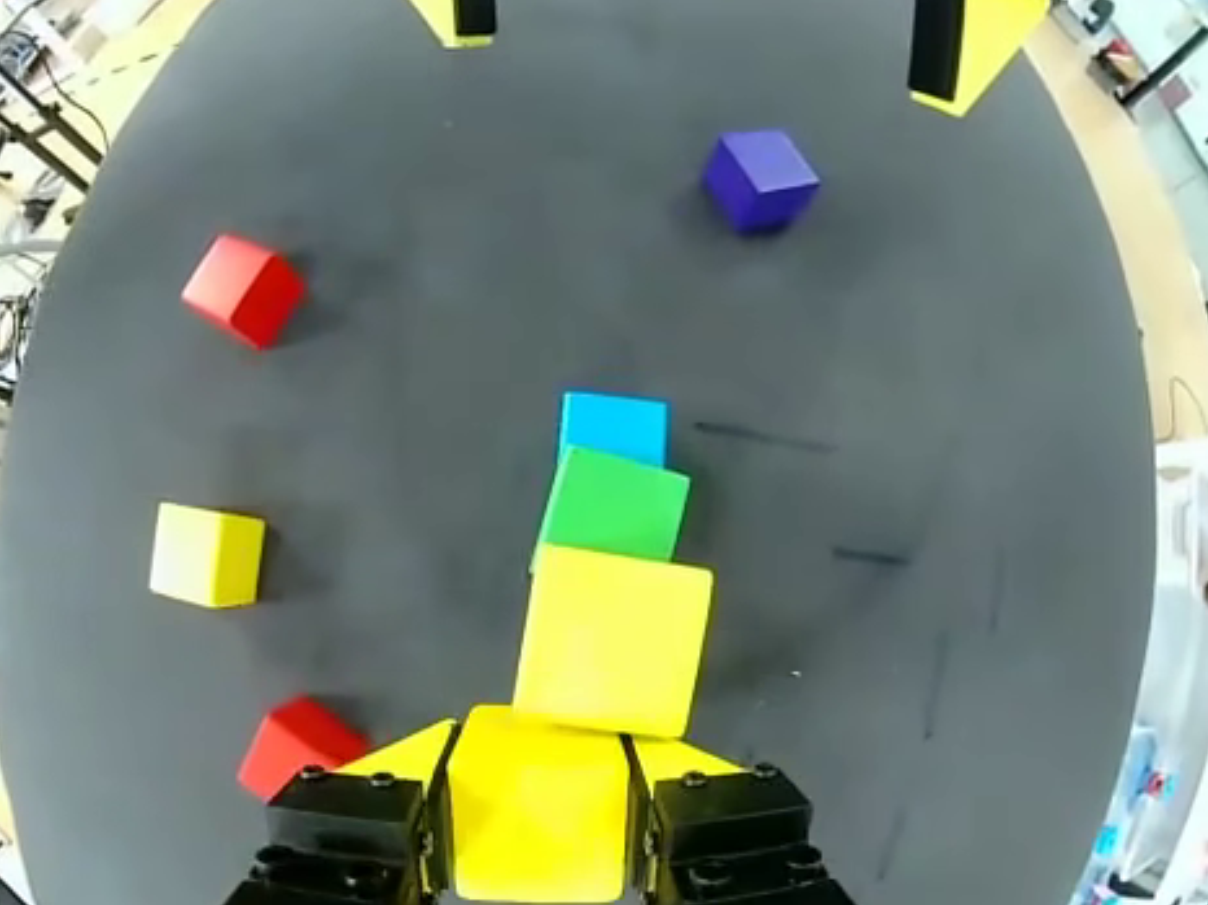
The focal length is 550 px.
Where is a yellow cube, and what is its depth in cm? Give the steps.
Location: (613, 623)
Edge pixels: (524, 629), (698, 656)
Size in the image = √((698 − 524)² + (656 − 629)²) = 176 px
True size ≈ 2.9 cm
Distance = focal length × true size ÷ size in the image = 550 × 2.9 ÷ 176 = 9.1 cm
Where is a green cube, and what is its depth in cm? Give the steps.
Location: (613, 506)
Edge pixels: (550, 492), (681, 525)
Size in the image = √((681 − 550)² + (525 − 492)²) = 135 px
True size ≈ 2.9 cm
Distance = focal length × true size ÷ size in the image = 550 × 2.9 ÷ 135 = 11.8 cm
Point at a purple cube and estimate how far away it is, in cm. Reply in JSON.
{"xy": [758, 177], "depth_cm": 15.6}
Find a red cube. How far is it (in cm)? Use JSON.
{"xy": [244, 289], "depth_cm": 15.1}
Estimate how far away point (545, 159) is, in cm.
18.5
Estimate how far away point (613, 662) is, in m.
0.09
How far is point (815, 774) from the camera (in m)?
0.17
